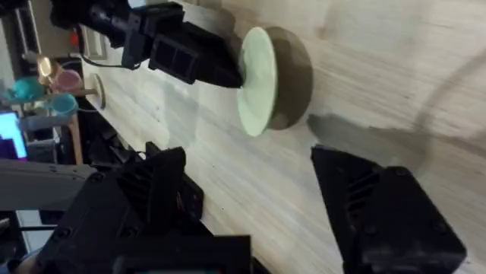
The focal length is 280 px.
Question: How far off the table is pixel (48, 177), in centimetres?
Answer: 20.2 cm

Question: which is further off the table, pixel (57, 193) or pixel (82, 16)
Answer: pixel (57, 193)

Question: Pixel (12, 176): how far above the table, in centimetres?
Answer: 23.7 cm

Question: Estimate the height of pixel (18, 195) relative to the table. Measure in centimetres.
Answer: 23.6 cm

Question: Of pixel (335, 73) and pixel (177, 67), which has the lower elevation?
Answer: pixel (335, 73)

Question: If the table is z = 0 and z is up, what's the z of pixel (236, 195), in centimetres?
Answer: 0.0 cm

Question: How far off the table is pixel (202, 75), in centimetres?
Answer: 5.9 cm

